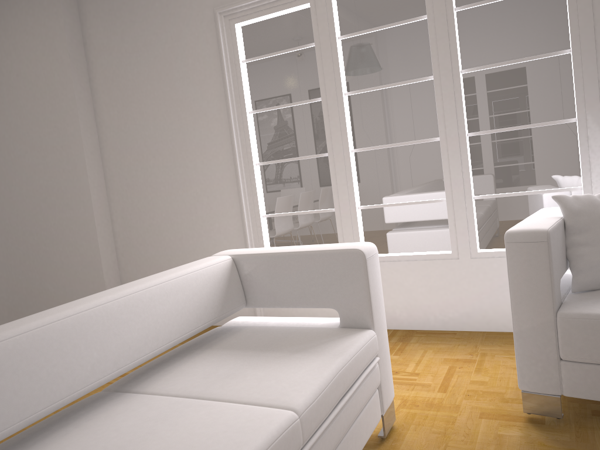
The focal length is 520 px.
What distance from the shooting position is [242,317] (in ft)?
8.65

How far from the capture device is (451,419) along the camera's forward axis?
7.74 feet

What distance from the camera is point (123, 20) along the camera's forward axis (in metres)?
4.41

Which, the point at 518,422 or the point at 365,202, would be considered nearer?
the point at 518,422

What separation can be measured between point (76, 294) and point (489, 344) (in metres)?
3.63

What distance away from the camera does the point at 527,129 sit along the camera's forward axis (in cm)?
322

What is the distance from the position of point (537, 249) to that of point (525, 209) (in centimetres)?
123

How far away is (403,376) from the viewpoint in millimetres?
2888

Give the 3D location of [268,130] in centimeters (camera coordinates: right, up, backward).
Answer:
(-25, 64, -400)

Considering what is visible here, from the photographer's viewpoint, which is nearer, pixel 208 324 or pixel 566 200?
pixel 208 324

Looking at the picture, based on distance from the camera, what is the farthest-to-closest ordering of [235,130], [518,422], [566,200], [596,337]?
[235,130]
[566,200]
[518,422]
[596,337]

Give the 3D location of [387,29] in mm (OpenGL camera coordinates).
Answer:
(588, 1251, -3511)

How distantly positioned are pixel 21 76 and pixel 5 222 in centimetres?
144

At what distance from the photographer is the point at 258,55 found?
396 centimetres

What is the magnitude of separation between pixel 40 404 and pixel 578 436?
1.99 metres

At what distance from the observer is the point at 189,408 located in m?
1.58

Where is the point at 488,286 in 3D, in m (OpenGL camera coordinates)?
(1.23, -0.47, -3.39)

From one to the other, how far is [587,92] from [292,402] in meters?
2.57

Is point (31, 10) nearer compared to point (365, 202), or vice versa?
point (365, 202)

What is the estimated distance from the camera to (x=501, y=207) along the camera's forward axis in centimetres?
334

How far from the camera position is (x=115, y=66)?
451 cm

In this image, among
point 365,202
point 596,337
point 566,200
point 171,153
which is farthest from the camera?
point 171,153

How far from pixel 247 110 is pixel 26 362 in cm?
288
